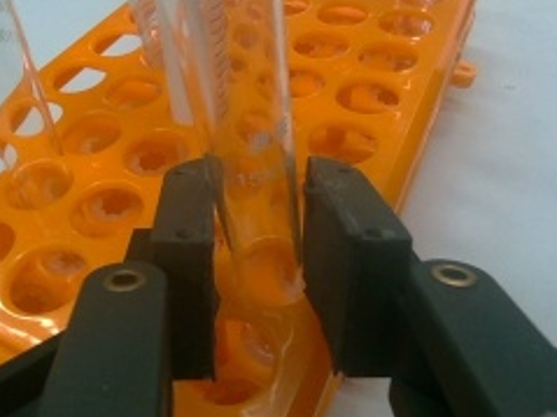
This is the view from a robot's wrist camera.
Question: How far from the rack located at (80, 161) is point (290, 357)? (Unit: inches) Return JSON.
Answer: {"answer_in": 3.2}

Question: Is point (399, 78) farther from the camera than the rack located at (80, 161)? Return JSON.
Answer: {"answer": true}

Question: How far does point (38, 308) lie from the point of view of this shot? (Unit: inches) Return JSON.
Answer: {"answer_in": 4.2}

